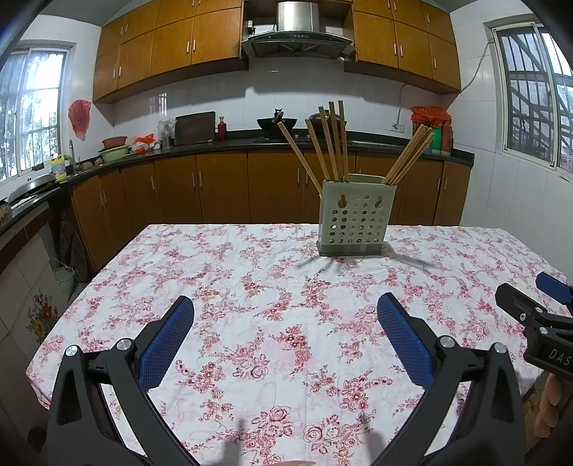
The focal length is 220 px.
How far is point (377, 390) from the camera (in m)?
0.171
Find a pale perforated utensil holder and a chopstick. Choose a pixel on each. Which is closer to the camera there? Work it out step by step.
Pale perforated utensil holder: at (355, 209), depth ≈ 37.0 cm
Chopstick: at (321, 159), depth ≈ 31.9 cm
Comparison: 31.9 < 37.0
Answer: chopstick
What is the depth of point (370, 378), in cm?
18.6
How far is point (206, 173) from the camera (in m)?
1.479
